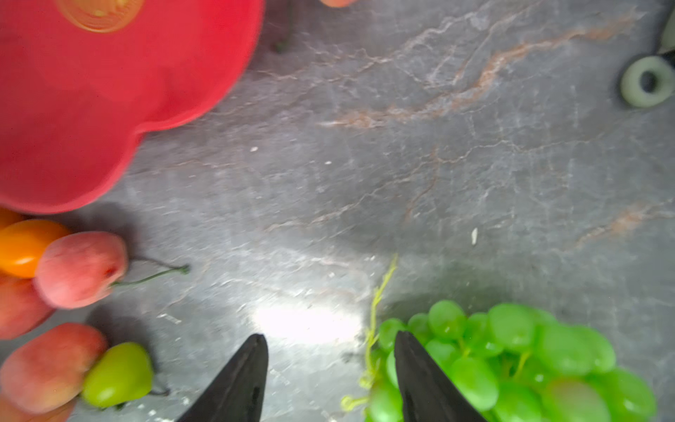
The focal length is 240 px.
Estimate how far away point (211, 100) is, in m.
0.10
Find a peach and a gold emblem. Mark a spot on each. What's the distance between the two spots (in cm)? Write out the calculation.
Peach: pixel (83, 262), depth ~ 12.9 cm
Gold emblem: pixel (92, 15), depth ~ 14.4 cm
Gap in the image plane ~ 13.8 cm
Depth gap = 14.4 - 12.9 = 1.5 cm
Distance = sqrt(gap in the image plane**2 + depth gap**2) = sqrt(13.8**2 + 1.5**2) = 13.9 cm
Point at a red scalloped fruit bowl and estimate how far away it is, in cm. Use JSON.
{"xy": [113, 69], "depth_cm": 14.6}
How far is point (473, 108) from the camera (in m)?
0.14
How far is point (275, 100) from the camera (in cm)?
14.4
